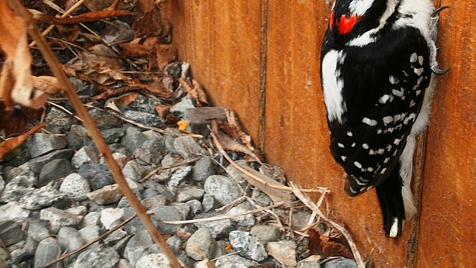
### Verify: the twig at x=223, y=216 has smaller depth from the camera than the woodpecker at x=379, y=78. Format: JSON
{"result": false}

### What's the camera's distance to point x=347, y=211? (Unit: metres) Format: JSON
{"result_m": 0.719}

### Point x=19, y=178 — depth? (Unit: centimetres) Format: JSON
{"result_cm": 73.6}

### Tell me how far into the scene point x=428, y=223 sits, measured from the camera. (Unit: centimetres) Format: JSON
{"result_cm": 64.0}

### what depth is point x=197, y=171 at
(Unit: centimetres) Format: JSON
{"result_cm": 77.6}

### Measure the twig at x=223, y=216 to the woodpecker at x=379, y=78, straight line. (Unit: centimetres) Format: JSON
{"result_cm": 18.8}

